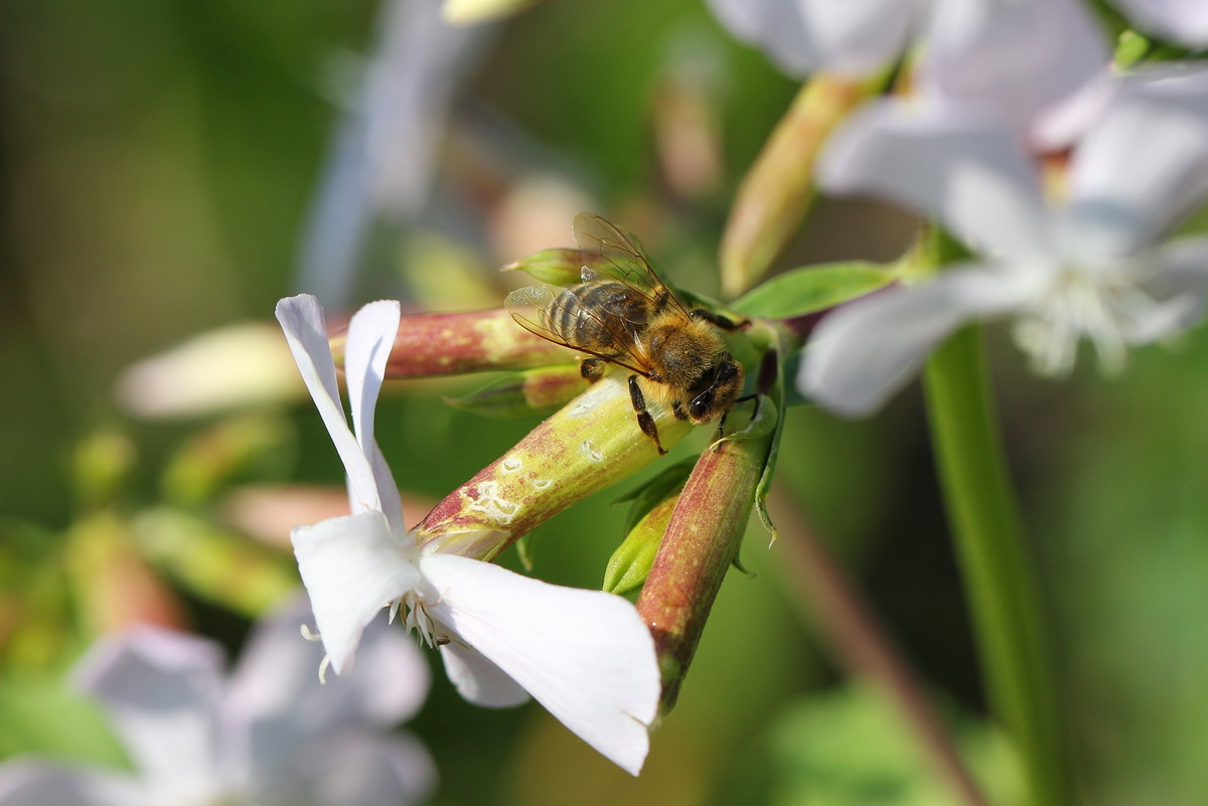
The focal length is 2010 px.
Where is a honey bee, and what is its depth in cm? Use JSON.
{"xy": [634, 331], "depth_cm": 11.7}
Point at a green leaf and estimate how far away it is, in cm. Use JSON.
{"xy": [813, 289], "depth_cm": 12.0}
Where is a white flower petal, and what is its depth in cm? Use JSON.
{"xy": [558, 649], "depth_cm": 9.8}
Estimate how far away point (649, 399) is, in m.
0.114
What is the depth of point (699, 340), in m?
0.114
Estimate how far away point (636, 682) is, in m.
0.095
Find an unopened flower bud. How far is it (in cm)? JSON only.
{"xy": [703, 544], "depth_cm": 10.4}
